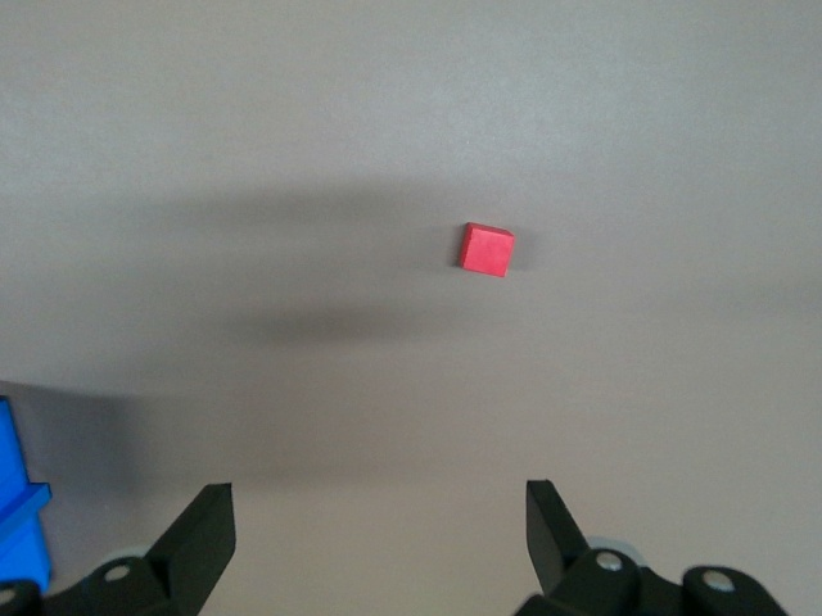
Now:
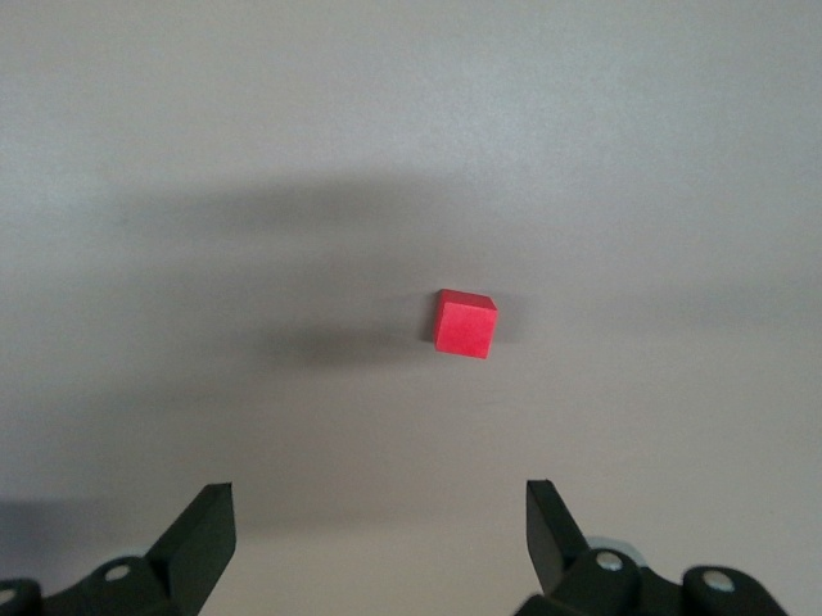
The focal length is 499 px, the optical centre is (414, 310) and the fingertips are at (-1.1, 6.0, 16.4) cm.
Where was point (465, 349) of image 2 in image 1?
[487, 268]
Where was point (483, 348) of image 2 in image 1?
[502, 268]
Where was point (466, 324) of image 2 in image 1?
[488, 247]
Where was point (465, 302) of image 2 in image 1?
[487, 230]
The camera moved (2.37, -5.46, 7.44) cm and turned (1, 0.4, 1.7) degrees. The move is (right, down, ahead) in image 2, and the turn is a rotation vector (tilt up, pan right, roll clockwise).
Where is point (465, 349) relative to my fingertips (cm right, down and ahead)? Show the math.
Match in image 1: (487, 268)
Lens distortion: small
Corrected for the turn = (487, 268) rotated by (-1, -0.4, -1.7) degrees = (482, 275)
Disparity in y = 275 - 349 = -74 px
Pixels from centre = 275 - 310 = -35 px
Depth = (focal length · move down - pixels from centre · move ahead) / disparity = (499 · (-5.46) - (-35) · 7.44) / (-74) = (-2724.54 - (-260.4)) / (-74) = -2464.14 / (-74) = 33.3 cm
Right of the camera = (x - centre x) · depth / focal length = (465 - 414) · 33.3 / 499 = 3.4 cm
Down from the camera = (y - centre y) · depth / focal length = (349 - 310) · 33.3 / 499 = 2.6 cm
Offset = (right, down, depth) - fingertips = (3.4, 2.6, 33.3) - (-1.1, 6.0, 16.4) = (4.5, -3.4, 16.9) cm
Would closing now pinch that exact spot? no
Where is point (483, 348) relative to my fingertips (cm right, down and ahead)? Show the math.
Match in image 1: (502, 268)
Lens distortion: small
Corrected for the turn = (502, 268) rotated by (-1, -0.4, -1.7) degrees = (497, 274)
Disparity in y = 274 - 348 = -74 px
Pixels from centre = 274 - 310 = -36 px
Depth = (focal length · move down - pixels from centre · move ahead) / disparity = (499 · (-5.46) - (-36) · 7.44) / (-74) = (-2724.54 - (-267.84)) / (-74) = -2456.7 / (-74) = 33.2 cm
Right of the camera = (x - centre x) · depth / focal length = (483 - 414) · 33.2 / 499 = 4.6 cm
Down from the camera = (y - centre y) · depth / focal length = (348 - 310) · 33.2 / 499 = 2.5 cm
Offset = (right, down, depth) - fingertips = (4.6, 2.5, 33.2) - (-1.1, 6.0, 16.4) = (5.7, -3.5, 16.8) cm
Would closing now pinch that exact spot? no
